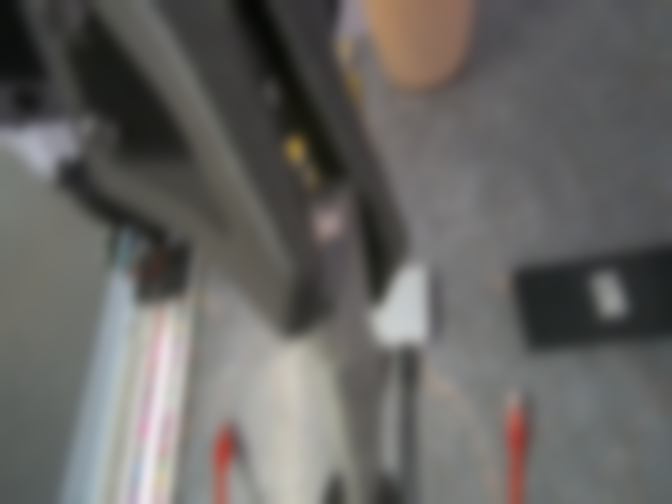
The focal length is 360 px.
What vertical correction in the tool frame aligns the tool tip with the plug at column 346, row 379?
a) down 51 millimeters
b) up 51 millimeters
b
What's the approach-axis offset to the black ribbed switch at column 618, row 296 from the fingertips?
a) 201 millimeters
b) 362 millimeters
a
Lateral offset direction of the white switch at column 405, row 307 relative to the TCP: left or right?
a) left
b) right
b
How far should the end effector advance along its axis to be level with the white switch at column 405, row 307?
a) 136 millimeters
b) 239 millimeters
b
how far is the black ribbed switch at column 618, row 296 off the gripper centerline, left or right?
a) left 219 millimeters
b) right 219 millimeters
b
